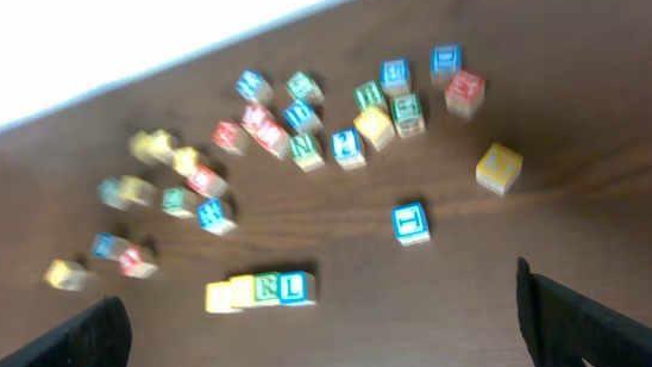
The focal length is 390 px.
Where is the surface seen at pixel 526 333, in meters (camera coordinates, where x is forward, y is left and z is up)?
(0.096, -0.049, -0.036)

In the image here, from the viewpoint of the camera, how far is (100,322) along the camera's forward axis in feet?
0.272

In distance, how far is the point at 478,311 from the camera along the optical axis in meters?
0.359

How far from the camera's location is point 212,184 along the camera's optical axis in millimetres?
493

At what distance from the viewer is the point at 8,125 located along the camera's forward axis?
775 mm

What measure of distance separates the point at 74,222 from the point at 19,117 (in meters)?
0.349

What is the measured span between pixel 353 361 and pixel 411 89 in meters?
0.305

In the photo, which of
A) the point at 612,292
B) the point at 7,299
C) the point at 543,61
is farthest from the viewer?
the point at 7,299

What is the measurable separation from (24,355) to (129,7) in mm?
603

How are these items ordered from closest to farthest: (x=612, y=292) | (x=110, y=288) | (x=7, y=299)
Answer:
(x=612, y=292) → (x=110, y=288) → (x=7, y=299)

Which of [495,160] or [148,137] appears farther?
[148,137]

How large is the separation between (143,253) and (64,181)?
27.0 centimetres

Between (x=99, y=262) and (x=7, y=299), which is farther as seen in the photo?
(x=7, y=299)

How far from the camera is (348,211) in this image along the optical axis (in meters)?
0.438

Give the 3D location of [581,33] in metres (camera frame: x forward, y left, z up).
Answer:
(0.412, -0.269, 0.158)

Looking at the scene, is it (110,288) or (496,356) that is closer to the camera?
(496,356)

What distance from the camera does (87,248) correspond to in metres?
0.568

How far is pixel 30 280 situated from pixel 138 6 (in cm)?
45.7

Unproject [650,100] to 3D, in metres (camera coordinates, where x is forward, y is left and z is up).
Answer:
(0.368, -0.303, 0.077)

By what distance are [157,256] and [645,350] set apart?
53.5 cm

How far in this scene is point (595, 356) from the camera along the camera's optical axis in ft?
0.238

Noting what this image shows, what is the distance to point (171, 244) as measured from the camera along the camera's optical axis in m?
0.512

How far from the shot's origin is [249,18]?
1.906 feet
